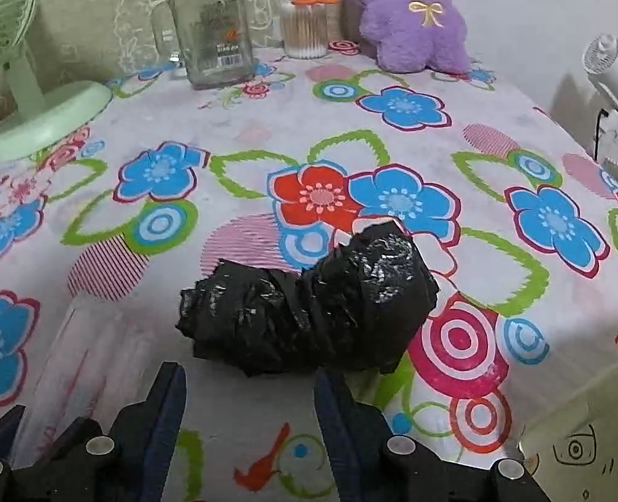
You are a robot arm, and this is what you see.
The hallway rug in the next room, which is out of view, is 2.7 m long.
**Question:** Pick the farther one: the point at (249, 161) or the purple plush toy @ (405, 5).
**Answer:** the purple plush toy @ (405, 5)

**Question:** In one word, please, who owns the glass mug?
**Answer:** Unknown

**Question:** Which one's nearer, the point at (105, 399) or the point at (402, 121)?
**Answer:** the point at (105, 399)

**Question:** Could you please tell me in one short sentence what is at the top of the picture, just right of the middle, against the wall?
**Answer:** It is a fuzzy purple plush toy with a small yellow bow.

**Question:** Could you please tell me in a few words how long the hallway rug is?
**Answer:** It is 2.7 m long.

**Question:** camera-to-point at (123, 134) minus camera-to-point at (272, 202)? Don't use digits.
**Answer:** eight centimetres

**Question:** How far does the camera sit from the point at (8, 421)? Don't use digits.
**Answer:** ten centimetres

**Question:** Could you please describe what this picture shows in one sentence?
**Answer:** A robot's gripper is positioned near a crumpled black plastic bundle on a table with a colourful floral tablecloth, with several household items around it.

